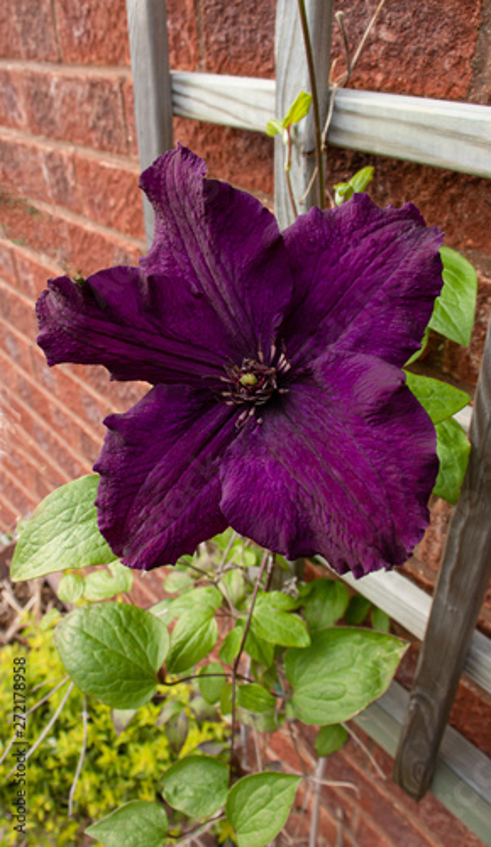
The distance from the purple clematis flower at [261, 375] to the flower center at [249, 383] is 6mm.
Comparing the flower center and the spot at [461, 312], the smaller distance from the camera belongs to the flower center.
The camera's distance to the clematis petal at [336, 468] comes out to 237mm.
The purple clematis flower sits 265mm from the camera.
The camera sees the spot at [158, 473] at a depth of 257mm.
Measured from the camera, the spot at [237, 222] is 247mm away.
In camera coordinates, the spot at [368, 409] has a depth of 230mm.
